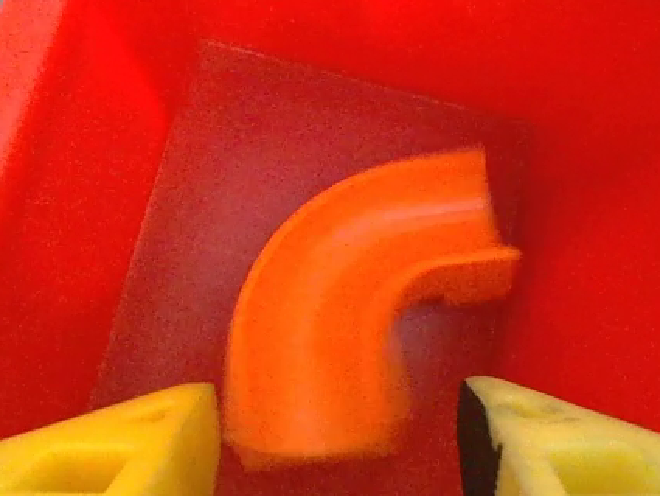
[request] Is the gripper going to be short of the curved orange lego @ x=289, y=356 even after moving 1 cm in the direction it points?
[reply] yes
